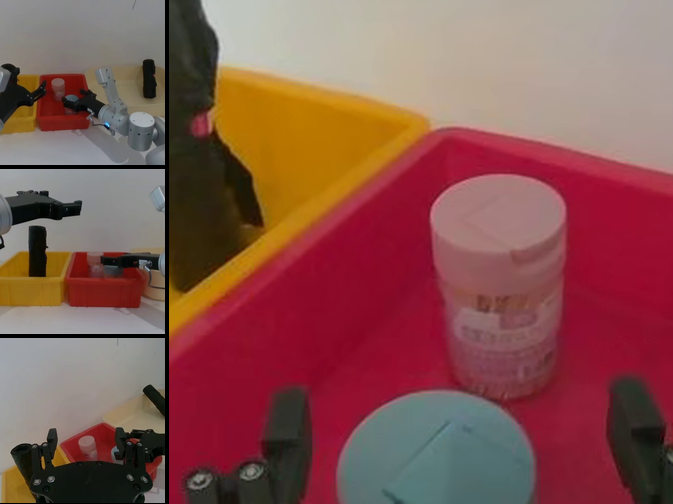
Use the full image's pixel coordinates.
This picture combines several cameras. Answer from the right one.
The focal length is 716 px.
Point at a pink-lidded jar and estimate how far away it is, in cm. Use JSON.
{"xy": [499, 276], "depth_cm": 24.8}
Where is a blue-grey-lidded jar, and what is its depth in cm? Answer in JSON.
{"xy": [432, 475], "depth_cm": 17.3}
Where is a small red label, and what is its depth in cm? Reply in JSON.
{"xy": [198, 125], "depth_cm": 31.2}
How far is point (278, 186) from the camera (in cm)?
42.3
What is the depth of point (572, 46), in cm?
37.6
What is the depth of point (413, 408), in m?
0.188
